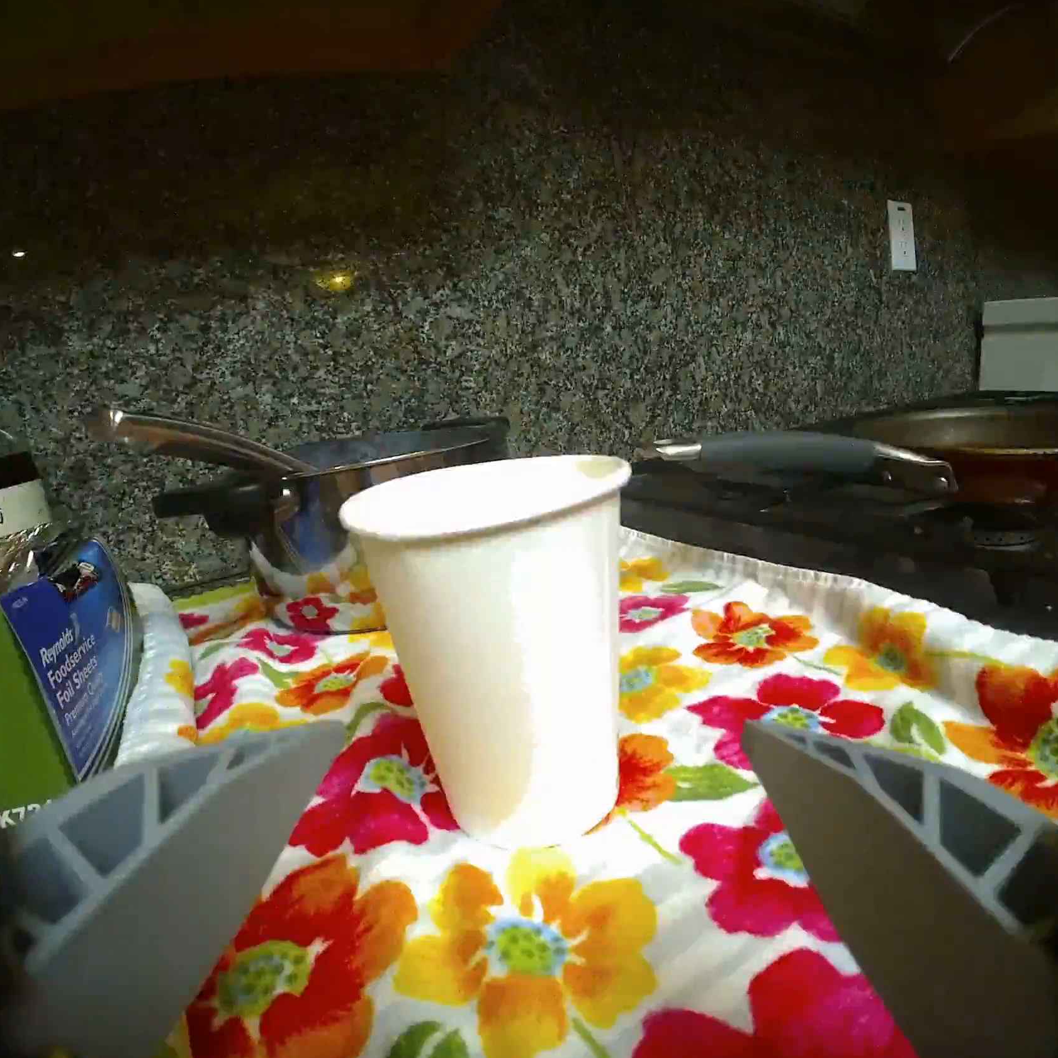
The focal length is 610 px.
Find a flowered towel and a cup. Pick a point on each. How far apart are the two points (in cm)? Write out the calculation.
Flowered towel: pixel (639, 1002), depth ≈ 12.9 cm
Cup: pixel (493, 559), depth ≈ 14.3 cm
Difference in the image plane ≈ 10.5 cm
Depth difference = 14.3 - 12.9 = 1.4 cm
Distance = sqrt(difference in the image plane^2 + depth difference^2) = sqrt(10.5^2 + 1.4^2) = 10.6 cm
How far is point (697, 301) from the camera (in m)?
0.757
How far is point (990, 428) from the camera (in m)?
0.459
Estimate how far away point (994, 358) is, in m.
1.046
